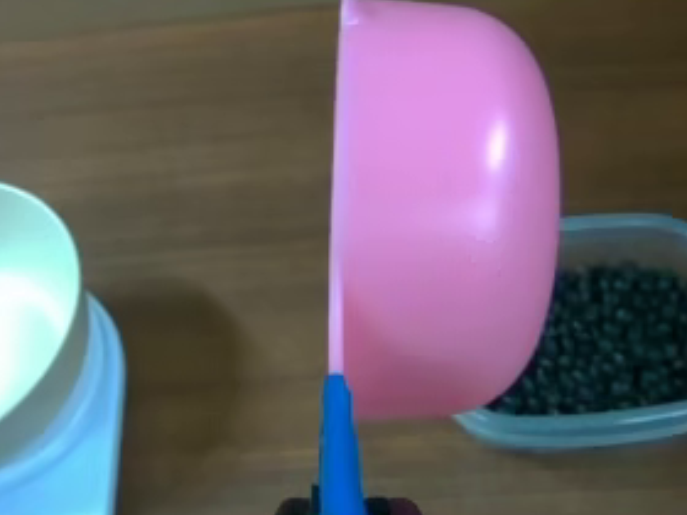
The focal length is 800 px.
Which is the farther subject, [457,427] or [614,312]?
[457,427]

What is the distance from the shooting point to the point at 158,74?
0.623 m

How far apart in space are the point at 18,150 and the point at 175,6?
0.173 m

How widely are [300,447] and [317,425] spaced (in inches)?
0.62

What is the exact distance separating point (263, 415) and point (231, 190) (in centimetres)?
17.0

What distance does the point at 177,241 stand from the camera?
52.9cm

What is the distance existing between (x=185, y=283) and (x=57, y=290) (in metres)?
0.089

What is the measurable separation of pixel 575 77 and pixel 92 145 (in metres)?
0.361

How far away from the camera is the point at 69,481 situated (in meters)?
0.417

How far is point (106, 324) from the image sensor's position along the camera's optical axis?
46.9 centimetres

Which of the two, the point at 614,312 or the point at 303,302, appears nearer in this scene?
the point at 614,312

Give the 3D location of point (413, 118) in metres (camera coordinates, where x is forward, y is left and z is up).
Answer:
(0.102, -0.009, 0.018)

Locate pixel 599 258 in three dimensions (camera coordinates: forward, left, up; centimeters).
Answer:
(43.4, -14.0, -0.1)

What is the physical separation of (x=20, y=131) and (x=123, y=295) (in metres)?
0.182

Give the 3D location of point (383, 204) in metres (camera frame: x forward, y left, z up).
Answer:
(0.099, -0.005, 0.007)

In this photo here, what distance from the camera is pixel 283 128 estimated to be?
580mm

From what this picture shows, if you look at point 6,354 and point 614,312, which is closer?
point 614,312

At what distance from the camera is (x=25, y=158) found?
0.584 m

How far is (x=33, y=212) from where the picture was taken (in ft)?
1.398

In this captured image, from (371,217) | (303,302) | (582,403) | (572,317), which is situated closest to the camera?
(371,217)

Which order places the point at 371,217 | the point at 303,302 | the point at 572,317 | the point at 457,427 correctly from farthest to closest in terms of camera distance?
the point at 303,302, the point at 457,427, the point at 572,317, the point at 371,217

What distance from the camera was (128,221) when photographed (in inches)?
21.33

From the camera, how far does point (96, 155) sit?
57.8 centimetres
